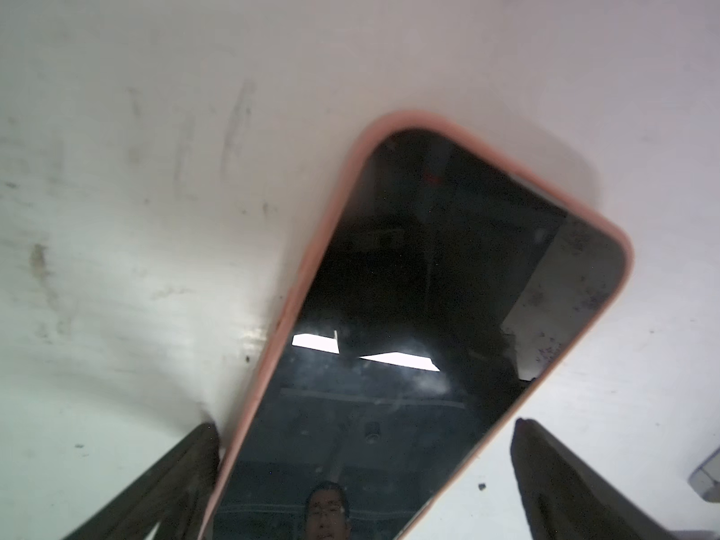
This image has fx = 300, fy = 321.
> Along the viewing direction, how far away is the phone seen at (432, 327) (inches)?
3.3in
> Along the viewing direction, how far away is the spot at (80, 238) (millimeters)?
67mm
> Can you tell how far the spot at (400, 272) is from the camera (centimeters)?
7.5cm
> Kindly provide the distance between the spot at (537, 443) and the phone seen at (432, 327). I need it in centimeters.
4.1cm
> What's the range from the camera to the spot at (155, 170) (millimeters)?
63mm
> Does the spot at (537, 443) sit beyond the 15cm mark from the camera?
Nope
